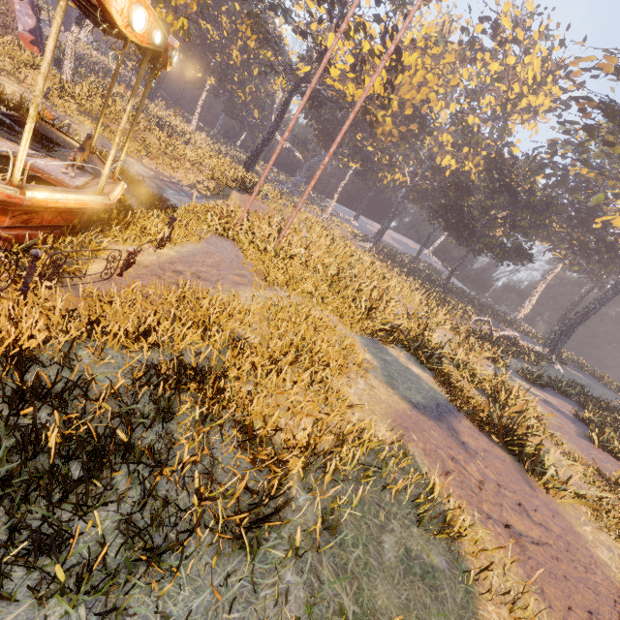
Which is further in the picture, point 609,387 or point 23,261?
point 609,387

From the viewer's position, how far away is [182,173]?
2366 centimetres

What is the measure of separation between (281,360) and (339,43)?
107 feet

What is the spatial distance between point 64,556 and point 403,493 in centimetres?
405

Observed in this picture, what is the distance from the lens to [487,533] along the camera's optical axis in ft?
15.9

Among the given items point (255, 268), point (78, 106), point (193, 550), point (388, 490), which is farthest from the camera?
point (78, 106)

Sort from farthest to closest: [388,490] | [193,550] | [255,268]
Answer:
[255,268]
[388,490]
[193,550]

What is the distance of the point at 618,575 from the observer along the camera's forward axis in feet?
20.3

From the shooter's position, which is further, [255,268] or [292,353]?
[255,268]

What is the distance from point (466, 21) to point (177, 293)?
54.3 m

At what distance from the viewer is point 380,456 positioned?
5066mm

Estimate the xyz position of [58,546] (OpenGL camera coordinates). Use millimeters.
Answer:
(-2000, -1885, -2467)

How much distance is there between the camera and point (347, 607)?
2.88 metres

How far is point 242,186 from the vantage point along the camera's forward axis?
2575cm

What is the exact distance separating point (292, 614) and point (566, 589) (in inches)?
201

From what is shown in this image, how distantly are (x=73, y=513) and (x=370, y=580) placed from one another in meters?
2.94

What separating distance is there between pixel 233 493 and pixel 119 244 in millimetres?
7318

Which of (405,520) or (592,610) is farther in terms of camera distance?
(592,610)

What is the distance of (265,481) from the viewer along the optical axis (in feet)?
11.2

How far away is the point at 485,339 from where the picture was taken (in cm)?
2383

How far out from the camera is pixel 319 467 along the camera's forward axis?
4141 mm

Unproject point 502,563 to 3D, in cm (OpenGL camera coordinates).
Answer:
(283, -373, -456)

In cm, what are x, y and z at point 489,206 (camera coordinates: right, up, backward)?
(2382, 1368, -4109)
